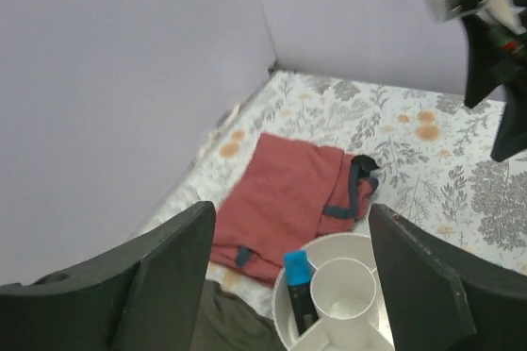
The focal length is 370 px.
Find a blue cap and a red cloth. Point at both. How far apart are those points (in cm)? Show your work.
Blue cap: pixel (296, 260), depth: about 37.4 cm
Red cloth: pixel (271, 214), depth: about 52.3 cm
Offset in the image plane: about 4.4 cm
Depth offset = 52.3 - 37.4 = 14.9 cm
Total distance = sqrt(offset in the image plane^2 + depth offset^2) = sqrt(4.4^2 + 14.9^2) = 15.5 cm
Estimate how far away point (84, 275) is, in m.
0.075
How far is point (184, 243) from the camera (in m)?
0.112
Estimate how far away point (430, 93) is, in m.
0.681
